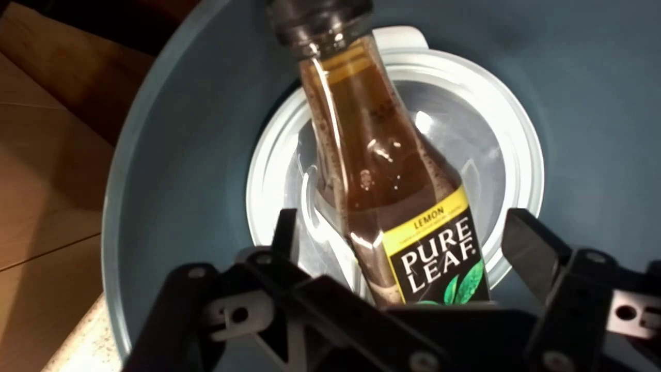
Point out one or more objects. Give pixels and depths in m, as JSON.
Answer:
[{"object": "bottle", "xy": [381, 150], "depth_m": 0.161}, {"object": "bowl", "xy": [176, 165], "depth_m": 0.186}]

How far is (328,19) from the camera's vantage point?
14.5 centimetres

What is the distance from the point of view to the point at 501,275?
0.27m

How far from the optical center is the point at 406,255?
6.65 inches

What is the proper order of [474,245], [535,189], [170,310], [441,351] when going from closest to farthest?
[441,351], [170,310], [474,245], [535,189]

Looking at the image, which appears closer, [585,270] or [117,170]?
[585,270]

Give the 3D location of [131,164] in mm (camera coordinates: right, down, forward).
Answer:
(-87, -10, 163)

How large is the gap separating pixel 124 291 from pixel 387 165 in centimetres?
13.0

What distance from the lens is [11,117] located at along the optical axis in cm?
84.4

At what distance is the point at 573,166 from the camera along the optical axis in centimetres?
22.7

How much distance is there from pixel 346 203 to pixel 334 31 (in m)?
0.07

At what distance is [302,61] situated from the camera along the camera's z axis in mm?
158

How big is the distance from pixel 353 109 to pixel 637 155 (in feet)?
0.51

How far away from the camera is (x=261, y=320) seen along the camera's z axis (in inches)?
4.59

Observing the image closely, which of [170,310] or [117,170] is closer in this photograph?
[170,310]

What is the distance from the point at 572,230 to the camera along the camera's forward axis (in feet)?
0.78

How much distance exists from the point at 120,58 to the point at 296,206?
1118 millimetres

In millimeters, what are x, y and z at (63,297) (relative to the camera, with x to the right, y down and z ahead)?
(-399, 164, 561)
